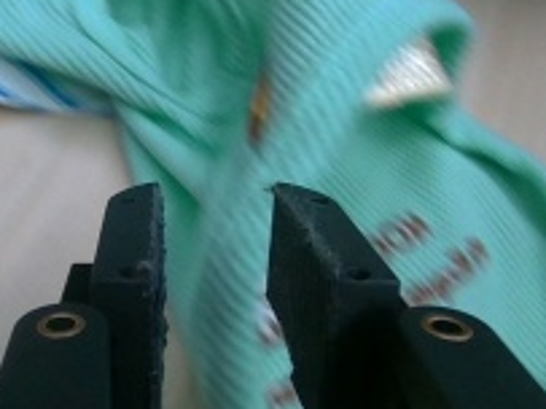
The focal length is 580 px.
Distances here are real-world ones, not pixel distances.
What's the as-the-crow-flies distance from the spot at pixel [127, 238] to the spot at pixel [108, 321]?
1.6 centimetres
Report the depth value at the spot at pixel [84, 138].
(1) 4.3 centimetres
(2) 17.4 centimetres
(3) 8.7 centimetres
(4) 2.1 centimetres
(2)
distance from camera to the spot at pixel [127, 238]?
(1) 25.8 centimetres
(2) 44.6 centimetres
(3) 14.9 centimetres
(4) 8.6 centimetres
(4)
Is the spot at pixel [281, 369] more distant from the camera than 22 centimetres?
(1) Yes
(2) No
(2)
